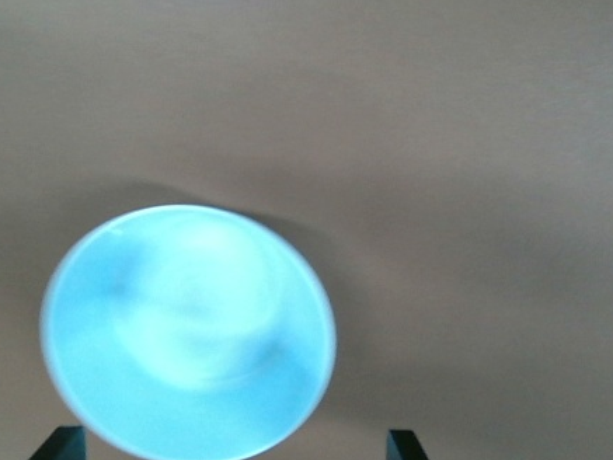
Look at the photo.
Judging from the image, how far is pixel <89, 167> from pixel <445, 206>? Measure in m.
0.165 m
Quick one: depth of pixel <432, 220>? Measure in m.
0.257 m
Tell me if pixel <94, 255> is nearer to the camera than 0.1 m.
no
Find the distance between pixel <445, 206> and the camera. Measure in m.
0.256 m
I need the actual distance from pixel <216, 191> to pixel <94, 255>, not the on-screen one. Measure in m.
0.061 m
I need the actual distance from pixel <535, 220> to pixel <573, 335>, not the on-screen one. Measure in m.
0.064 m
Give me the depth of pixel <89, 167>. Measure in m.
0.245 m
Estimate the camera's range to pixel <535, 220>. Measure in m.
0.259 m
